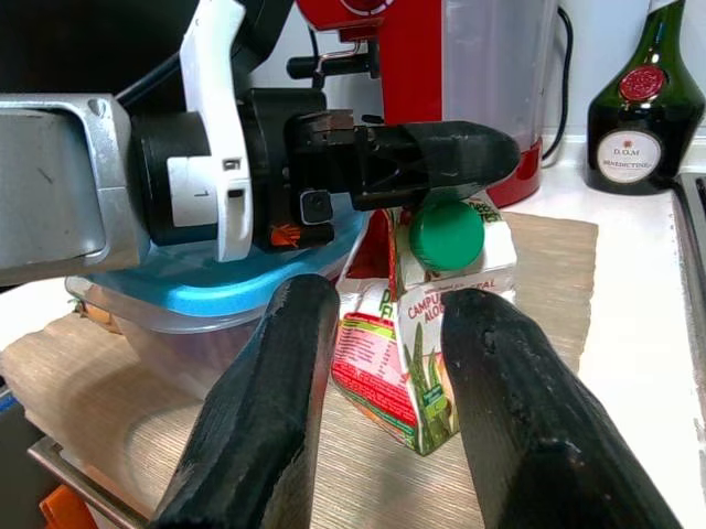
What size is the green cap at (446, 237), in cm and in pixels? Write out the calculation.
Real size ~ 2.7 cm
Opposite edges: (446, 202), (446, 270)
Size in pixels = 270 - 202 = 68 px
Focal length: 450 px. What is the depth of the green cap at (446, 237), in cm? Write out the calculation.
Distance = focal length * real size / size in pixels = 450 * 2.7 / 68 = 17.9 cm
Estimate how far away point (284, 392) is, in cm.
6.2
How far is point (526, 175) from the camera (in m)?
0.483
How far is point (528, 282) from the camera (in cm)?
32.2
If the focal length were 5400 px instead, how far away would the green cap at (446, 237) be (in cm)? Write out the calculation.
Distance = focal length * real size / size in pixels = 5400 * 2.7 / 68 = 214.4 cm
